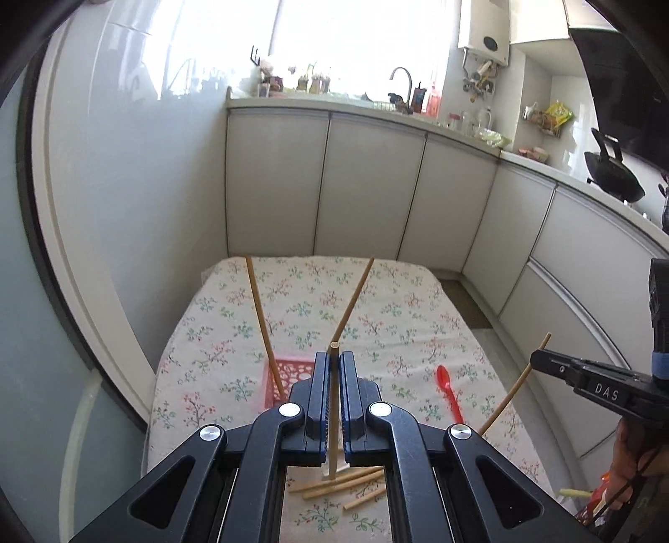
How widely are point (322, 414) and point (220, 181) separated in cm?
105.5

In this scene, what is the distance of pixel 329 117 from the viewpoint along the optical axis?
828 millimetres

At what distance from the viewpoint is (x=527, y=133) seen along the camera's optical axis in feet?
3.337

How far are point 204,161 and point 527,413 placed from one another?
1463 mm

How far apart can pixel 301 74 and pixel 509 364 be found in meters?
1.878

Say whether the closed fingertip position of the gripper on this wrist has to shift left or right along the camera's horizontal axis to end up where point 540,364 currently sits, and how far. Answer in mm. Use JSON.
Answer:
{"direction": "right", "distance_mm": 181}

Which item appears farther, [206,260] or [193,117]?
[206,260]

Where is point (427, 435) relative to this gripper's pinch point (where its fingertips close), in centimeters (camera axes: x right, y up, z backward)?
(3.0, -1.1, 6.0)

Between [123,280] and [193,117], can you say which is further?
[193,117]

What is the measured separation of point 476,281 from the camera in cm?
119.2

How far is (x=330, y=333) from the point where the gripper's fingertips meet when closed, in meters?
0.364

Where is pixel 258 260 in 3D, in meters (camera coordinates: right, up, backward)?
(-0.203, 0.088, -0.653)

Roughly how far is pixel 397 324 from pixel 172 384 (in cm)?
44.5

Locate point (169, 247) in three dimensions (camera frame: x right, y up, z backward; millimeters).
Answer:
(-435, 119, -566)

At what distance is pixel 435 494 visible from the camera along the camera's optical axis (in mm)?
43

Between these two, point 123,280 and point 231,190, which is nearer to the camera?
point 123,280

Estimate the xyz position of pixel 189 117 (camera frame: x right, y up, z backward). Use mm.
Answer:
(-402, 484, -499)

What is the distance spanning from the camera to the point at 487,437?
1.066 feet

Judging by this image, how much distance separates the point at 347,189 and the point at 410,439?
1.060 metres

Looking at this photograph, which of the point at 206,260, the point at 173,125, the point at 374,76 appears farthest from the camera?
the point at 374,76

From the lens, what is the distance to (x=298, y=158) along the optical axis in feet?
3.008

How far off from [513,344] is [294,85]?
5.901ft

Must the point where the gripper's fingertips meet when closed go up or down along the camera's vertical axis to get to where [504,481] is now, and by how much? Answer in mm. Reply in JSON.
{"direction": "down", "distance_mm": 16}

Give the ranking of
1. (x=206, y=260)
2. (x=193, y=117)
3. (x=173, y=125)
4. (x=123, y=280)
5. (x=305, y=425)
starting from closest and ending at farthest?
(x=305, y=425), (x=123, y=280), (x=173, y=125), (x=193, y=117), (x=206, y=260)

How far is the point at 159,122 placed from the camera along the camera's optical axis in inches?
14.65

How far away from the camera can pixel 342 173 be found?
0.970 meters

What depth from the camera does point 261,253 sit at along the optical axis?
115.8 centimetres
